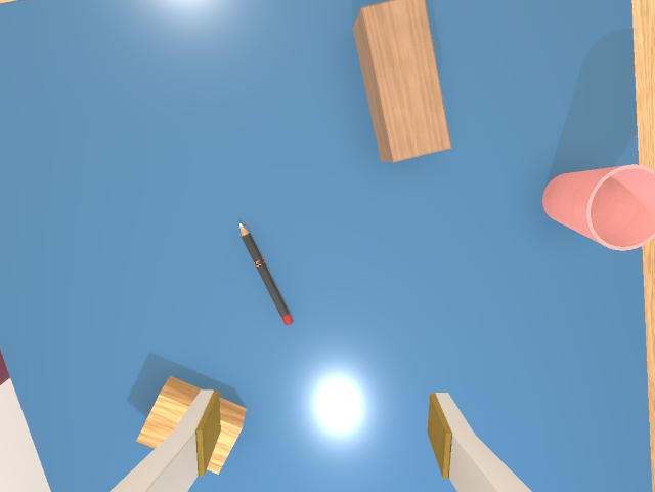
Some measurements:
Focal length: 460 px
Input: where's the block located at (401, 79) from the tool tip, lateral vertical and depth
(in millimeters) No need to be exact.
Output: right: 60 millimeters, up: 133 millimeters, forward: 251 millimeters
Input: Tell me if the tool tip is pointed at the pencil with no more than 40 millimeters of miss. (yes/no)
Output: no
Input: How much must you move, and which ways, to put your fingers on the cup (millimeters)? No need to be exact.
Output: right: 264 millimeters, up: 28 millimeters, forward: 292 millimeters
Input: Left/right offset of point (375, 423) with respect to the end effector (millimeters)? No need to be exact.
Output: right: 52 millimeters
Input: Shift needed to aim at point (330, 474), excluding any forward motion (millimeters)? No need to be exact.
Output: right: 4 millimeters, down: 268 millimeters
